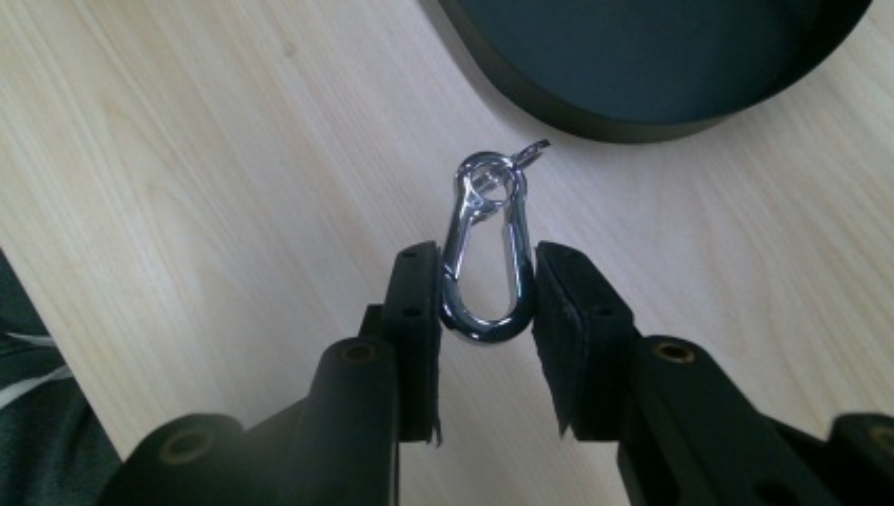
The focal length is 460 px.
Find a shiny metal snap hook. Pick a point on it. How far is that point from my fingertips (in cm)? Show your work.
Where the fingertips would meet: pixel (482, 279), depth: about 11.2 cm
Shiny metal snap hook: pixel (488, 171), depth: about 11.7 cm
Forward = object depth - fingertip depth = 11.7 - 11.2 = 0.5 cm
Right of the fingertips: about 0.2 cm
Down from the fingertips: about -2.7 cm
Total distance = sqrt(forward^2 + right^2 + down^2) = sqrt(0.5^2 + 0.2^2 + (-2.7)^2) = 2.8 cm
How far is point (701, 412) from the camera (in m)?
0.058
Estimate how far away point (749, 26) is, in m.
0.182
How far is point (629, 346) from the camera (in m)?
0.074
